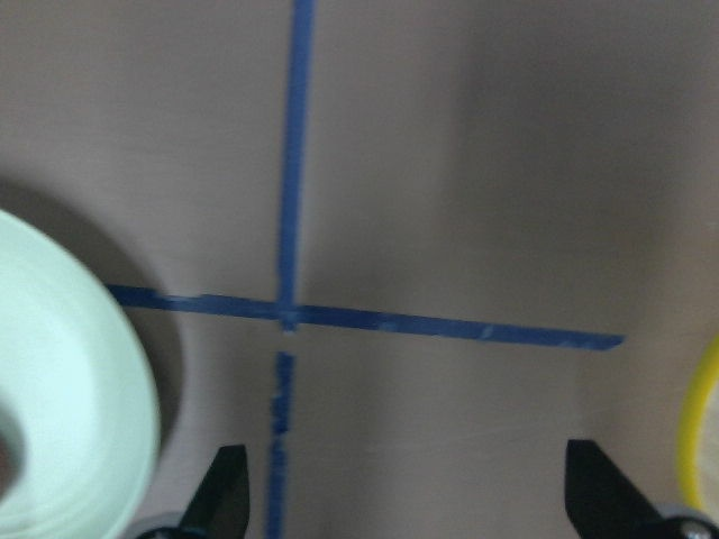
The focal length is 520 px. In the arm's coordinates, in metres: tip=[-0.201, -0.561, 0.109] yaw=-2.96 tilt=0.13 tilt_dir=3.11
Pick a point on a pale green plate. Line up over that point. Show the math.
Pale green plate: at (79, 399)
Spot straight below the gripper: (360, 350)
Gap right in the picture ~ -0.140 m
Gap up in the picture ~ -0.016 m
Picture right, in the arm's axes = (cos(yaw), sin(yaw)) = (cos(-2.96), sin(-2.96)) = (-0.984, -0.181)
Picture up, in the arm's axes = (-sin(yaw), cos(yaw)) = (0.181, -0.984)
Move = gap right * picture right + gap up * picture up = -0.140 * (-0.984, -0.181) + (-0.016) * (0.181, -0.984) = (0.135, 0.041) m
Goal = tip + move = (-0.201, -0.561) + (0.135, 0.041) = (-0.066, -0.520) m
Distance to move = sqrt(0.135**2 + 0.041**2) = 0.141 m
Lined up to begin with (within 0.02 m)? 0.141 >= 0.02, so no
